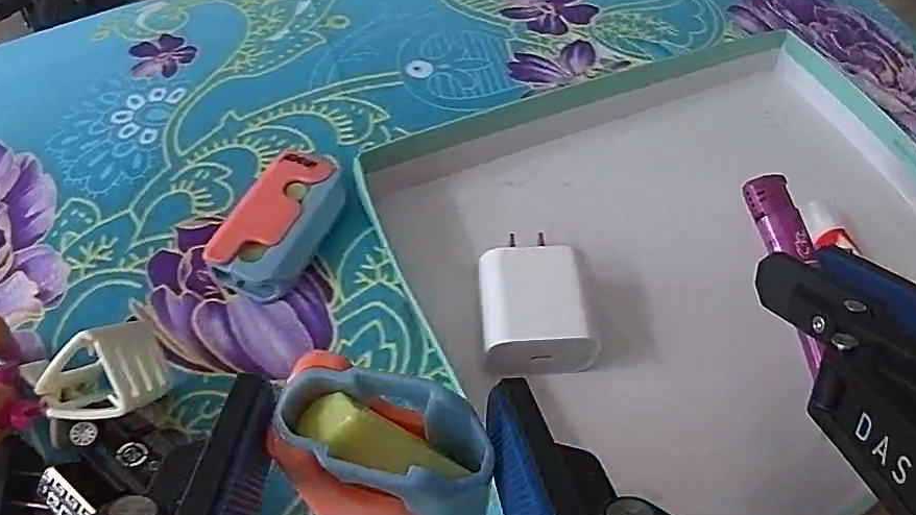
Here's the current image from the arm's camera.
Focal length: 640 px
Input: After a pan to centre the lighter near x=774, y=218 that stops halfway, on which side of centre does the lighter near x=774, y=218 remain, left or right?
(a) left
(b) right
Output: (b) right
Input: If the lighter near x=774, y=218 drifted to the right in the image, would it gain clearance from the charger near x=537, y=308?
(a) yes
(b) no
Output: (a) yes
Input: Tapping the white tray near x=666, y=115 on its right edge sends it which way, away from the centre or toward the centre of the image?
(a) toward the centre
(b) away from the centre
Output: (a) toward the centre
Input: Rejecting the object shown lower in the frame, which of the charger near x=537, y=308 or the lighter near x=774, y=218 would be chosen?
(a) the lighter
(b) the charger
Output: (a) the lighter
